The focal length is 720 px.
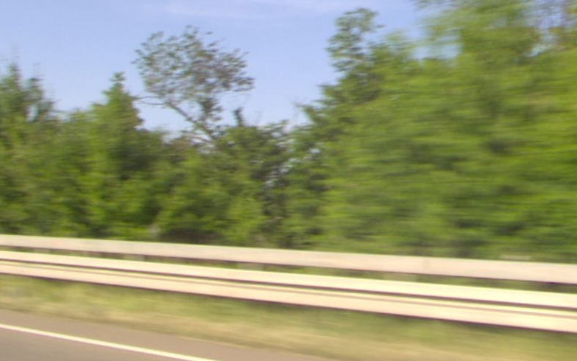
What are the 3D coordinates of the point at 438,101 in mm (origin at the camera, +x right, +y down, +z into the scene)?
(2211, -1120, 10453)

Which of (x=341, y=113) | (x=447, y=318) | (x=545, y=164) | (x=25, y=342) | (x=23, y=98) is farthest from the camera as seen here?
(x=341, y=113)

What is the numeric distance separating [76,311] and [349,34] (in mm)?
19812

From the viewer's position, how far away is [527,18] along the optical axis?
34.7ft

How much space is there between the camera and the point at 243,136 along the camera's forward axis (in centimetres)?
3027

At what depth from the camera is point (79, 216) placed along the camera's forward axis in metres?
15.8

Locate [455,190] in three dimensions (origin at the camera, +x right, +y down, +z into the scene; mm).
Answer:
(2218, 131, 9372)

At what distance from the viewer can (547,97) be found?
32.8 ft

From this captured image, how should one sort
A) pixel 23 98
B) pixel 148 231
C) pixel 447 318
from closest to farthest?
pixel 447 318 → pixel 148 231 → pixel 23 98

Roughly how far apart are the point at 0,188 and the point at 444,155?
10.1 m

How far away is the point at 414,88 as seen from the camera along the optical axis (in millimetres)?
12429

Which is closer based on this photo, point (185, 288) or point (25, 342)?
point (25, 342)

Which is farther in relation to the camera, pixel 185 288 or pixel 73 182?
pixel 73 182

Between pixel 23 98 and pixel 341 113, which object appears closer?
pixel 23 98

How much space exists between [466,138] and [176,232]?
8.68 meters

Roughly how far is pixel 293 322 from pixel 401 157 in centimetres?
401

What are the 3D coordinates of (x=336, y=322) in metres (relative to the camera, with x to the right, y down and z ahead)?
(0.51, 1.41, 7.42)

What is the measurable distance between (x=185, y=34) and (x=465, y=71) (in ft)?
88.5

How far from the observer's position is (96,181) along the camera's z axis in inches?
606

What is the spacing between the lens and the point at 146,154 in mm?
17049

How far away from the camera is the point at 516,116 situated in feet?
32.7

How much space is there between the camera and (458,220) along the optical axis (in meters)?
9.77

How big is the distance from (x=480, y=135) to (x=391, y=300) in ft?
12.7
